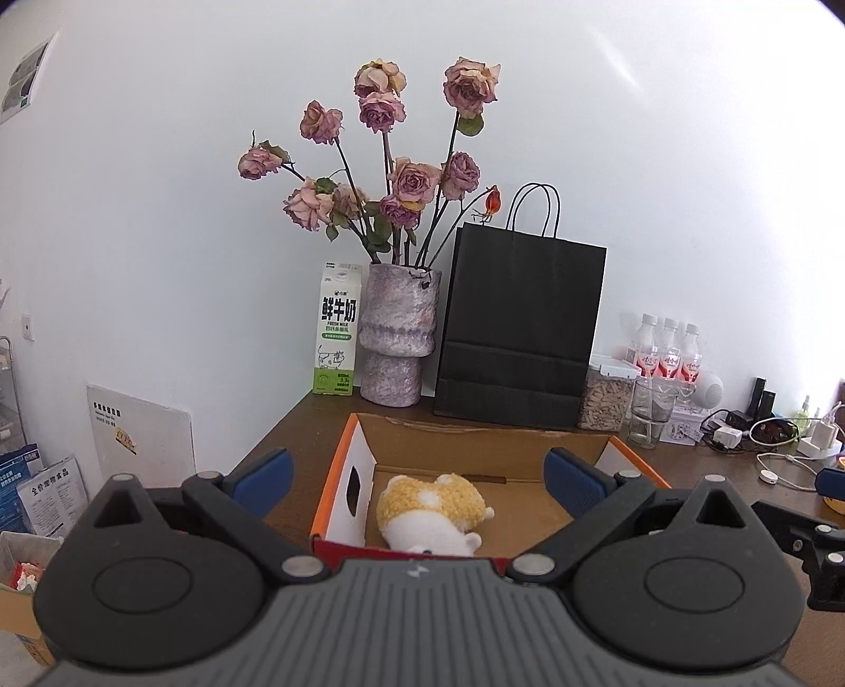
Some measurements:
The camera sees the white-and-yellow plush sheep toy at a depth of 0.30 m.
Measured across, the milk carton seen at <341, 280> comes to 0.07 m.
The z-distance from the camera to the milk carton seen at <341, 280> is 0.66 m.
The real width of the vase is roughly 0.13 m.
Of the vase and the cardboard box seen at <503, 461>, the lower depth value goes to the cardboard box.
The physical length of the milk carton seen at <341, 280> comes to roughly 0.23 m.
